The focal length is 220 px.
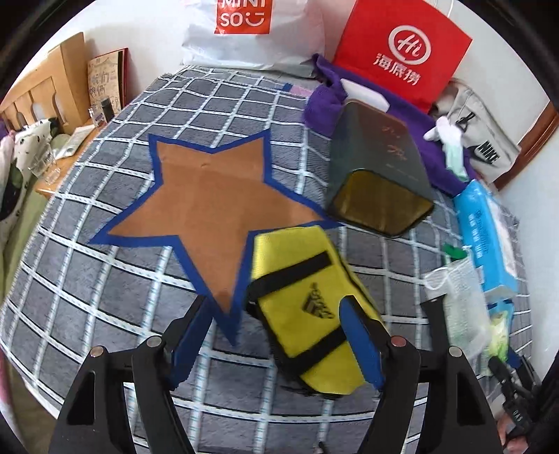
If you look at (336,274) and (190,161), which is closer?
(336,274)

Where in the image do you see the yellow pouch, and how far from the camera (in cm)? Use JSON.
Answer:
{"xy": [307, 300], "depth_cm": 11.6}

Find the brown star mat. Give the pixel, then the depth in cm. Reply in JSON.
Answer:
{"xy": [210, 205], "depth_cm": 15.7}

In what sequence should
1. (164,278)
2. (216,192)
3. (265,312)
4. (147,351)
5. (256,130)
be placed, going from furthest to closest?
(256,130)
(216,192)
(164,278)
(265,312)
(147,351)

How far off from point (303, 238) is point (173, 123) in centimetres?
19.1

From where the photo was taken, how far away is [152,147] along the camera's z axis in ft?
0.552

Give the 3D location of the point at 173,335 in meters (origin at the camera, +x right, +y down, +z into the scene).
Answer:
(-0.041, 0.037, 0.074)

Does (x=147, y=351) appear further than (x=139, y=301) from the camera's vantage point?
No

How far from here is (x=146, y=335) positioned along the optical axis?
0.362 ft

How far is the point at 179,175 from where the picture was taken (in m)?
0.162

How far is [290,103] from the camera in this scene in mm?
242

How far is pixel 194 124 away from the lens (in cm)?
19.5

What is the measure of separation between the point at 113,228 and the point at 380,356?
18.3cm

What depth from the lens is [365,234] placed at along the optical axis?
177mm

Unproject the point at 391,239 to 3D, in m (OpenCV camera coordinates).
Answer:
(0.108, -0.003, 0.181)

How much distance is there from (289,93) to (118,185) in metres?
0.256

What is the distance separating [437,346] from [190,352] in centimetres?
20.8

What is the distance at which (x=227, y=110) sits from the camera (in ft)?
0.707

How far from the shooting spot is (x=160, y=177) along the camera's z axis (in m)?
0.159
